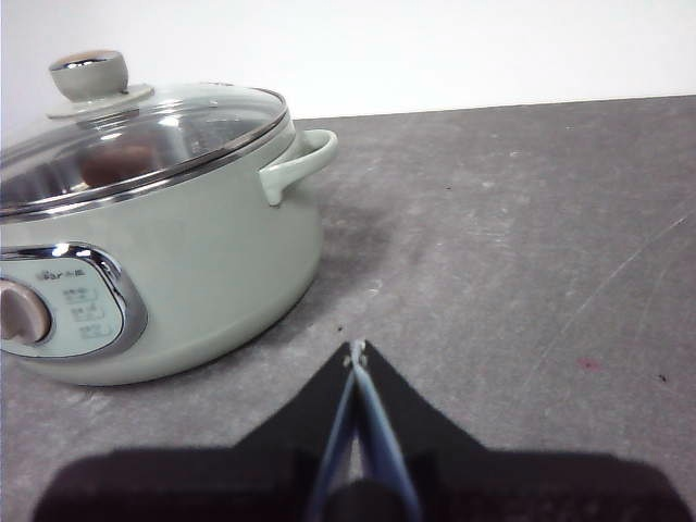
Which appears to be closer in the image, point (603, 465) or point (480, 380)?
point (603, 465)

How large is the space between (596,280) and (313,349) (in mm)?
207

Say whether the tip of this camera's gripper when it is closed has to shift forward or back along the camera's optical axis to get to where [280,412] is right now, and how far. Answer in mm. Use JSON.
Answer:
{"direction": "back", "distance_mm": 43}

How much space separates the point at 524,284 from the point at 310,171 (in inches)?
7.04

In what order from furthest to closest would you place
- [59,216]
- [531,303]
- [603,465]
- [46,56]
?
[46,56], [531,303], [59,216], [603,465]

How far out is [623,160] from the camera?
0.514 m

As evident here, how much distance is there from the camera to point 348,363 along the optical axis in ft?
0.371

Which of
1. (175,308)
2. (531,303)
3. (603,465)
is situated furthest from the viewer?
(531,303)

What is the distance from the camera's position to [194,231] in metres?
0.277

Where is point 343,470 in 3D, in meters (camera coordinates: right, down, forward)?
(-0.003, 0.045, 0.106)

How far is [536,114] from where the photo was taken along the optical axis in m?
0.682

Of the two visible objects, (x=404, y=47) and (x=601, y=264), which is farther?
(x=404, y=47)

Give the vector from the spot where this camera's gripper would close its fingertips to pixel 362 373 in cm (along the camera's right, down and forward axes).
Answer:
(0.1, 0.0, -2.4)

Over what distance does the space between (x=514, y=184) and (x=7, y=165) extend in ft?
1.474

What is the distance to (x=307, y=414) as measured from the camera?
0.089 meters

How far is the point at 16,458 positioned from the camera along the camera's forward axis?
0.293m

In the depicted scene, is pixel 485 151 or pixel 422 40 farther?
pixel 422 40

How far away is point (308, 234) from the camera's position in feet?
1.161

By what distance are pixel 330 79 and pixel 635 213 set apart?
550 mm

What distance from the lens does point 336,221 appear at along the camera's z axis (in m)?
0.503

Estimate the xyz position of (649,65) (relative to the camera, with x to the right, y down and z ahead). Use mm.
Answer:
(390, -258, 655)

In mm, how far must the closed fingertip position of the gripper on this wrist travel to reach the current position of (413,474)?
65

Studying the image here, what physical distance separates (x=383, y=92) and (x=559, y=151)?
0.337 metres

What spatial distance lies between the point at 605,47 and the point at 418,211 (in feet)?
1.311

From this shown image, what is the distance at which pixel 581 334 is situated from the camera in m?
0.309

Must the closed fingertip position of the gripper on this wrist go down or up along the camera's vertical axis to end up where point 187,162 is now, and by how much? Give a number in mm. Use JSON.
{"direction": "up", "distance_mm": 79}

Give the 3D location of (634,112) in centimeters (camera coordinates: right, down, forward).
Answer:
(35.4, -18.7, 62.9)
